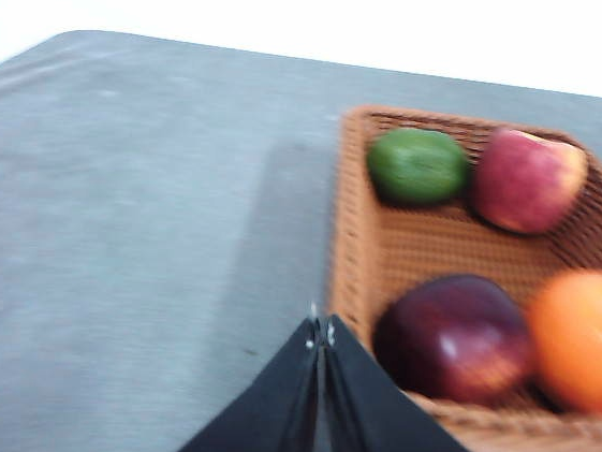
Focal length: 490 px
### Tell me the distance between the camera and the basket at (421,253).
Options: 0.201 m | 0.331 m | 0.122 m | 0.074 m
0.331 m

### Tell me the distance between the camera and the spot at pixel (540,420).
Options: 0.025 m | 0.090 m | 0.048 m | 0.168 m
0.168 m

### Tell me the distance between the camera and the green fruit at (419,166).
Options: 0.226 m | 0.344 m
0.344 m

### Tell me the distance between the camera and the spot at pixel (251,141).
Options: 0.471 m | 0.941 m | 0.666 m | 1.330 m
0.471 m

### Tell me the distance between the camera and the spot at pixel (175,188).
Options: 0.391 m | 0.809 m
0.391 m

### Tell me the distance between the camera and the spot at pixel (430,393).
Options: 0.196 m | 0.047 m | 0.096 m
0.196 m

### Estimate how far the basket at (421,253) lies from the dark purple fruit at (457,338) in the physical scene.
Options: 0.660 m | 1.442 m | 0.138 m | 0.302 m
0.138 m

### Need depth of the spot at pixel (504,372) from the camera.
Options: 0.196 m | 0.096 m
0.196 m

